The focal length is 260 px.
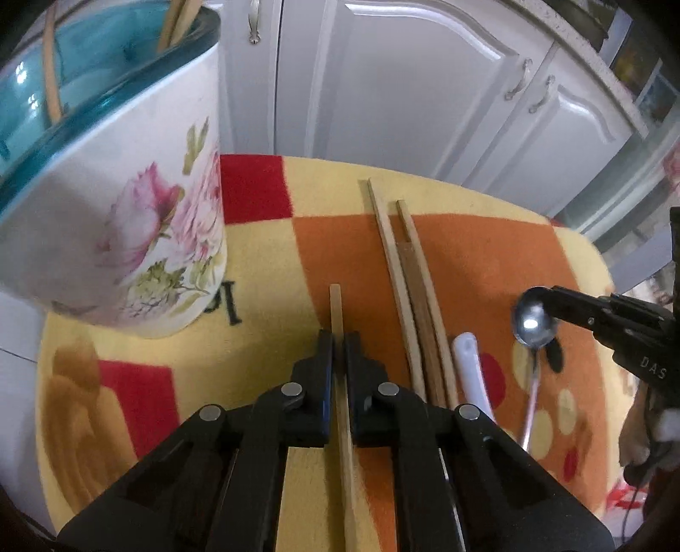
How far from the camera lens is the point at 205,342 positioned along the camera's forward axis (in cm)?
11.8

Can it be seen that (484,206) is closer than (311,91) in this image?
Yes

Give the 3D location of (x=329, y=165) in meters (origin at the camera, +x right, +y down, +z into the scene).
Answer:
(-0.005, -0.084, 0.182)

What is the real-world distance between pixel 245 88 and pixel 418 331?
0.444 meters

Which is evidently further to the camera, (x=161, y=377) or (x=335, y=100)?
(x=335, y=100)

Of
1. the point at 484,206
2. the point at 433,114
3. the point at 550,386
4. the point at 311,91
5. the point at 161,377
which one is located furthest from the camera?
the point at 433,114

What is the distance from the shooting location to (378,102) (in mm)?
379

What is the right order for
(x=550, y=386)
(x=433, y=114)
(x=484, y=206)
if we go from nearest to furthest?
(x=550, y=386), (x=484, y=206), (x=433, y=114)

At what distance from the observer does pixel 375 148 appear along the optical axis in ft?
1.576

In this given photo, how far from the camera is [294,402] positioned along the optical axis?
0.242 feet

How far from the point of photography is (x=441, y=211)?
18.0 centimetres

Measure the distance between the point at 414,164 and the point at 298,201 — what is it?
451 mm

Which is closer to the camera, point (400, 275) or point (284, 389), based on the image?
point (284, 389)

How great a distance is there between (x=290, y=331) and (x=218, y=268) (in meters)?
0.048

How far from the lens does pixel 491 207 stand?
196mm

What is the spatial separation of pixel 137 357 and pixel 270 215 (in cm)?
11.5

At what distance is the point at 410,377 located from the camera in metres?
0.123

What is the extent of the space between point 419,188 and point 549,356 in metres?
0.168

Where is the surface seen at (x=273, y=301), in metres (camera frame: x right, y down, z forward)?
(-0.032, 0.012, 0.133)

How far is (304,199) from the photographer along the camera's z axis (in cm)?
16.5

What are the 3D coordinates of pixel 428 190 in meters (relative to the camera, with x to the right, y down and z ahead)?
(0.071, -0.068, 0.188)

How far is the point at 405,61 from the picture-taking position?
0.298 meters

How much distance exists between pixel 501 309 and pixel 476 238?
2.22 inches
